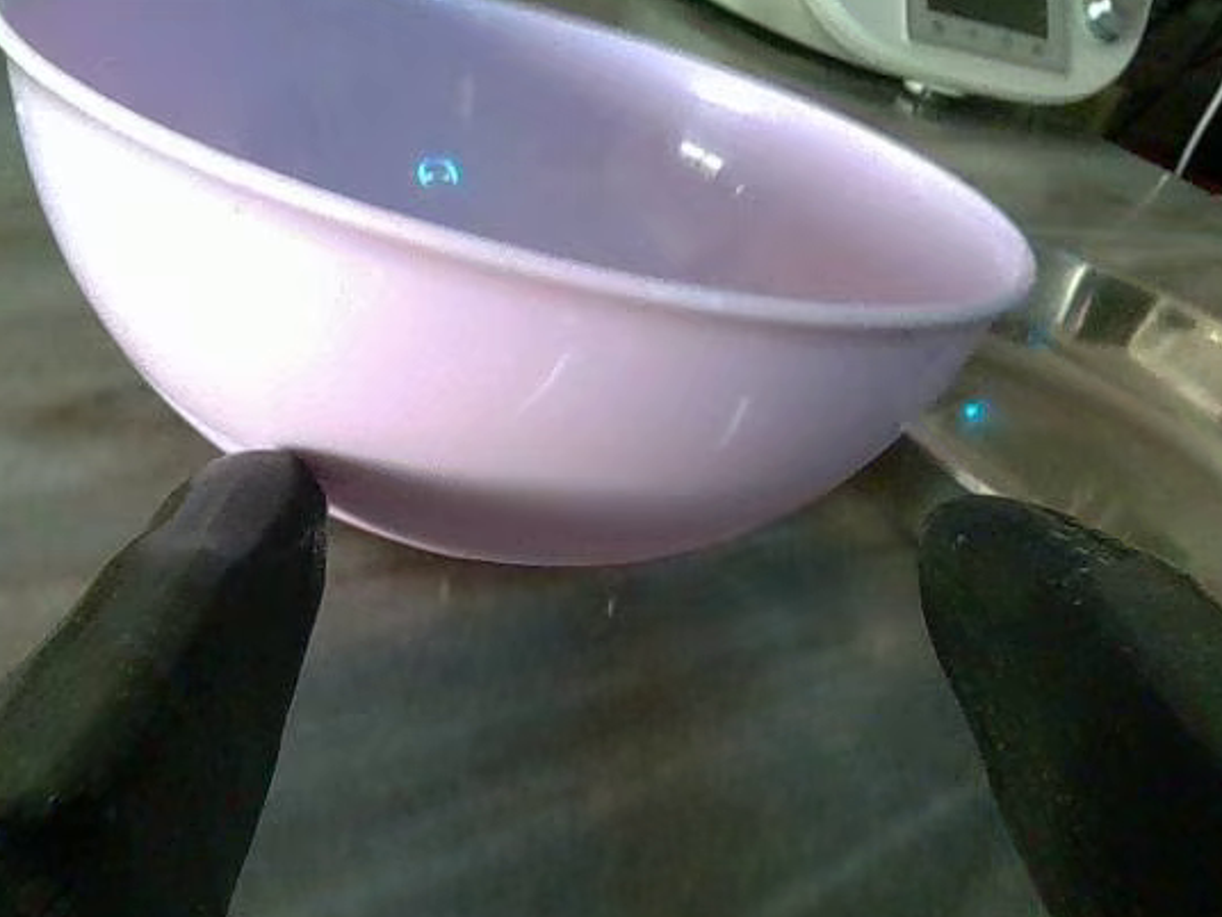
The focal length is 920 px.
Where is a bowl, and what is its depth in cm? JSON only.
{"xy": [571, 297], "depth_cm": 7.6}
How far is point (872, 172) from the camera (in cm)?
17.3
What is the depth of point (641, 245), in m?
0.188
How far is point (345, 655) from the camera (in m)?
0.132
